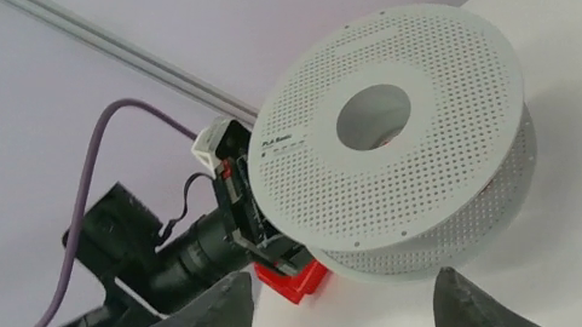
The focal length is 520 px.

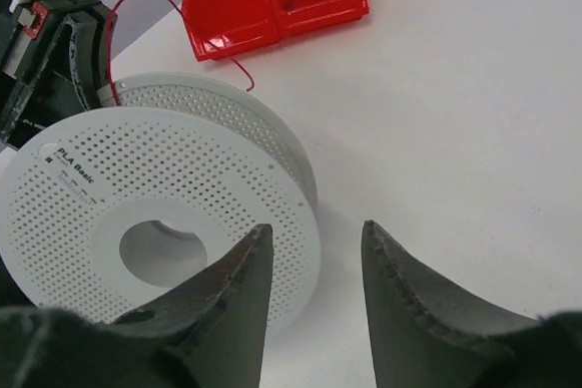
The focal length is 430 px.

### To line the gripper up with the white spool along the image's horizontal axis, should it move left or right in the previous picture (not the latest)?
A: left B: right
B

